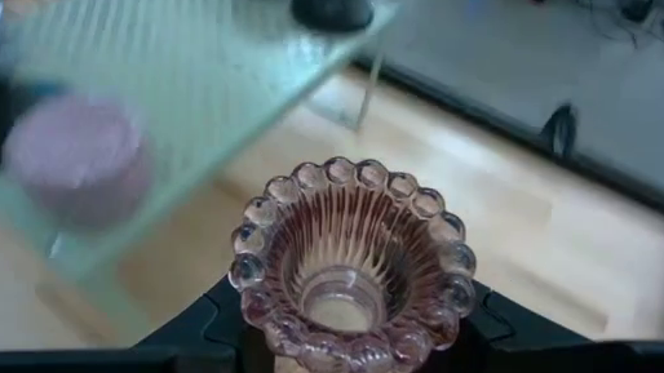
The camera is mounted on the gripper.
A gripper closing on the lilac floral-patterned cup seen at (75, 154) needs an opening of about 7.1 centimetres.
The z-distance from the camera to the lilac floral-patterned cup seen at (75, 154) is 19.7 centimetres.
